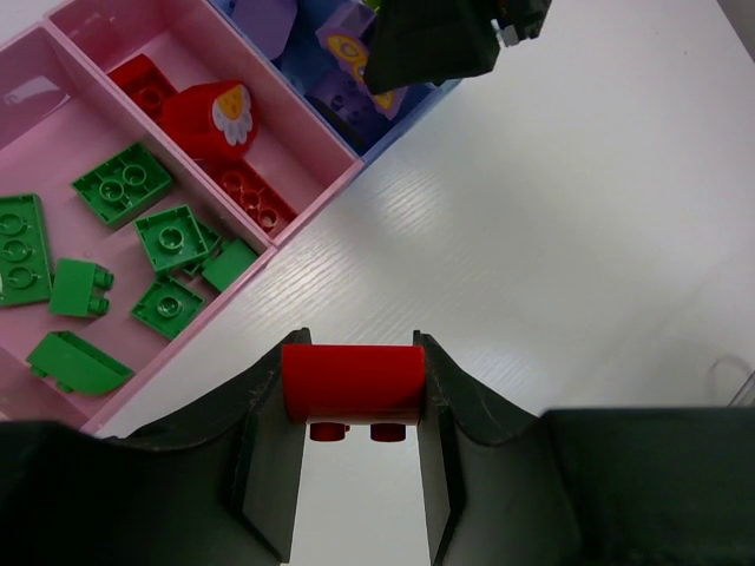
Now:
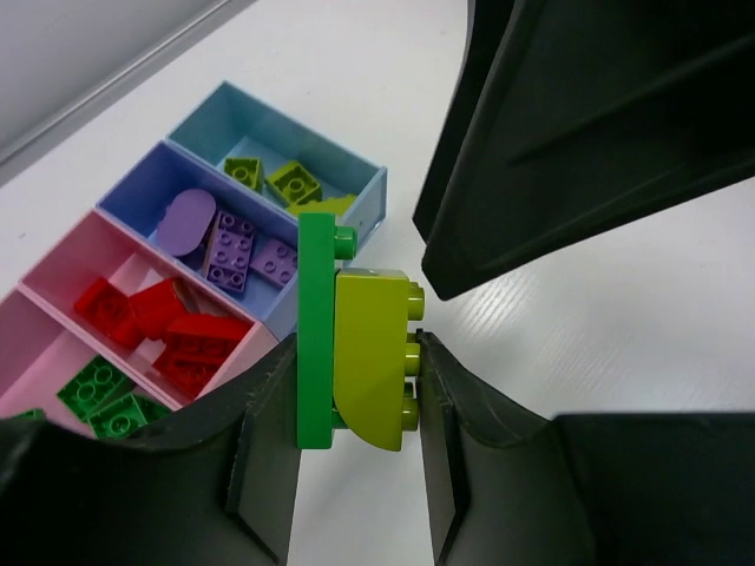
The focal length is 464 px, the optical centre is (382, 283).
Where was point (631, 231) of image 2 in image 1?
[657, 172]
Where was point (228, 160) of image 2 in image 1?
out of view
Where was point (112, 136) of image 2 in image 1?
out of view
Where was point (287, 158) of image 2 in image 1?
out of view
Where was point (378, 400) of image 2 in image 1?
moved
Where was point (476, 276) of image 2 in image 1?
moved
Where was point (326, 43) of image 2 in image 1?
out of view
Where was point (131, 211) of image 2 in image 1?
out of view
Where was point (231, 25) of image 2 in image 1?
out of view
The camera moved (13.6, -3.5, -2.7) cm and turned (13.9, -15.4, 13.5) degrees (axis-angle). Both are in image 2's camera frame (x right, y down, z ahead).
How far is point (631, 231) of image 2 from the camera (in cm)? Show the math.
In image 1: (657, 172)
Lens distortion: small
Corrected for the turn = (657, 172) rotated by (-13.9, 15.4, -13.5) degrees = (811, 188)
Parallax in x = 811 − 631 = 180 px
Pixels from centre = 811 − 382 = 429 px
Depth = (focal length × move right − pixels from centre × move ahead) / parallax = (464 × 13.6 − 429 × (-2.7)) / 180 = (6310.4 − (-1158.3)) / 180 = 7468.7 / 180 = 41.5 cm
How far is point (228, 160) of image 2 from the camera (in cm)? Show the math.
In image 1: out of view, so can't triangulate
Estimated depth ≈ 41.5 cm
